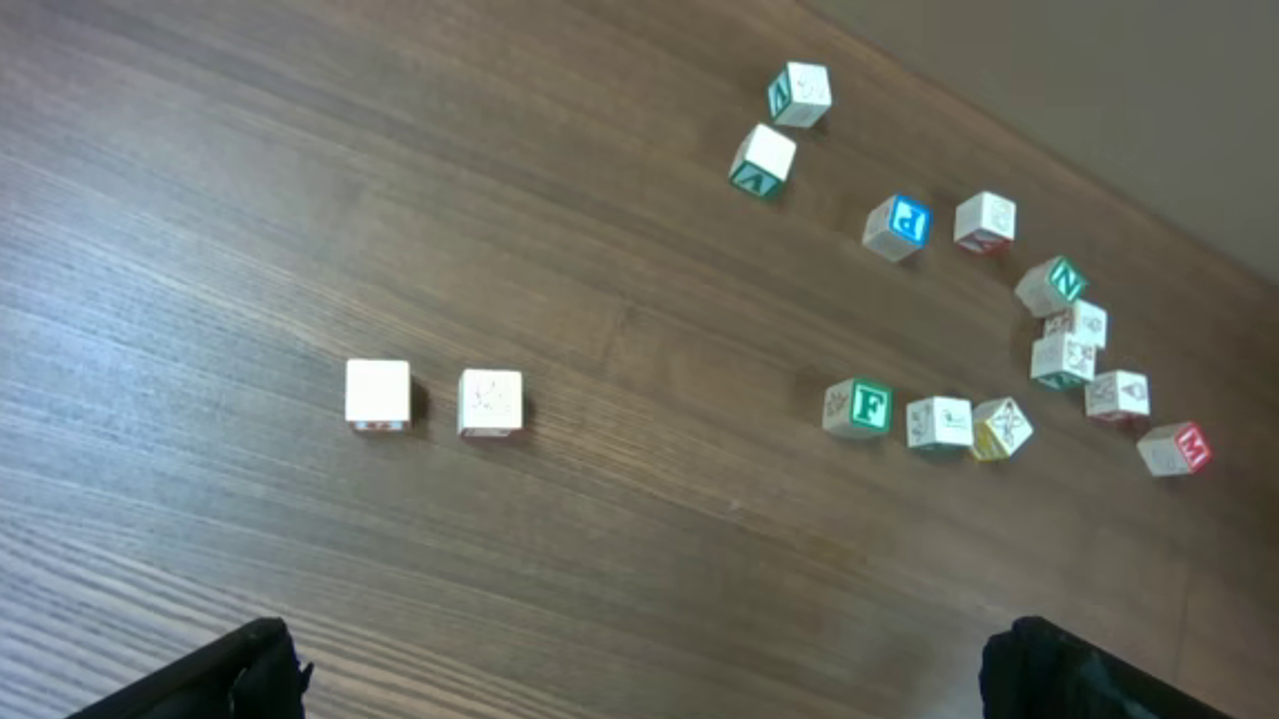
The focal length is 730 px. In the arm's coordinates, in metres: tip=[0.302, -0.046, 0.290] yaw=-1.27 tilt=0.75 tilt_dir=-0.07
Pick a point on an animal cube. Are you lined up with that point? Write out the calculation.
Animal cube: pixel (858, 399)
Spot straight below the gripper: (462, 594)
Error right in the picture ≈ 0.226 m
Error up in the picture ≈ 0.118 m
Picture right, in the arm's axes = (cos(yaw), sin(yaw)) = (cos(-1.27), sin(-1.27)) = (0.296, -0.955)
Picture up, in the arm's axes = (-sin(yaw), cos(yaw)) = (0.955, 0.296)
Move = error right × picture right + error up × picture up = 0.226 × (0.296, -0.955) + 0.118 × (0.955, 0.296) = (0.180, -0.181) m
Goal = tip + move = (0.302, -0.046) + (0.180, -0.181) = (0.482, -0.227) m
Distance to move = √(0.180² + (-0.181)²) = 0.255 m
Lined up (within 0.02 m)? 0.255 ≥ 0.02, so no
